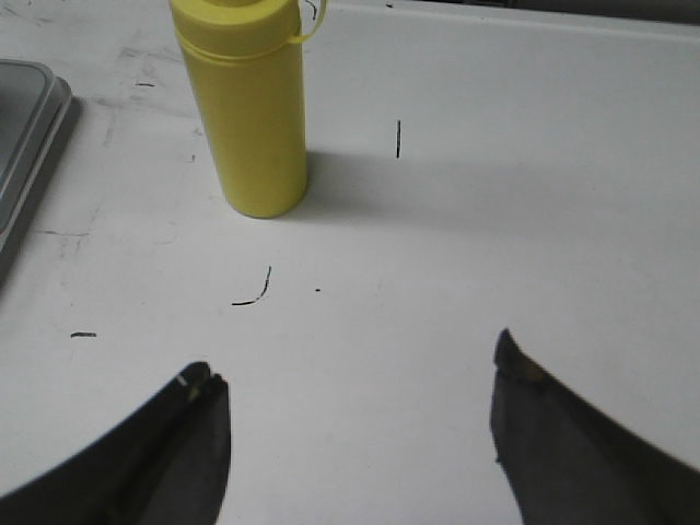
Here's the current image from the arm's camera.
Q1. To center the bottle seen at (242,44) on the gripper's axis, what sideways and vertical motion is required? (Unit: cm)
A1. left by 5.2 cm; up by 7.2 cm

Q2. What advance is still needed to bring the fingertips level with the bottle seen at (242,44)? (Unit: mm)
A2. about 169 mm

